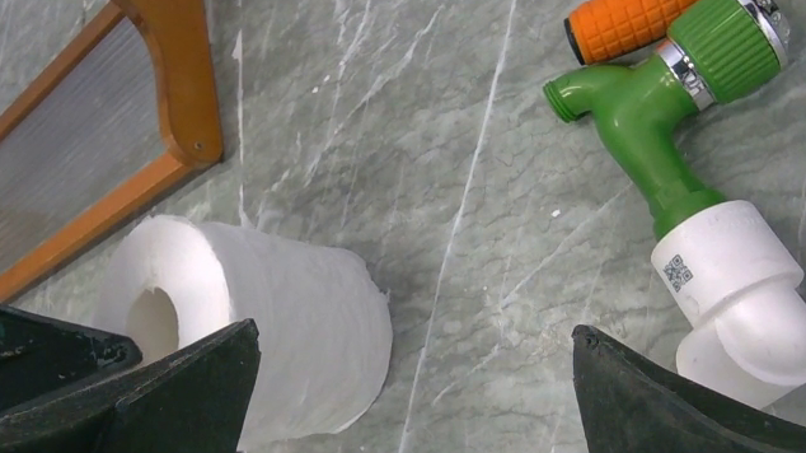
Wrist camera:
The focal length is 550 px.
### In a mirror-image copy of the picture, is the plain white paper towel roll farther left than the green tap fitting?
no

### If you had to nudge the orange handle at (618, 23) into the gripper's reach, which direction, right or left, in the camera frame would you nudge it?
left

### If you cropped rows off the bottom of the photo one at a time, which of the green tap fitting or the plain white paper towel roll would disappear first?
the plain white paper towel roll

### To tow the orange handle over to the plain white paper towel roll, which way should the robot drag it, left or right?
left

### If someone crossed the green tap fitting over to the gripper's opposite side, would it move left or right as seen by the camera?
left

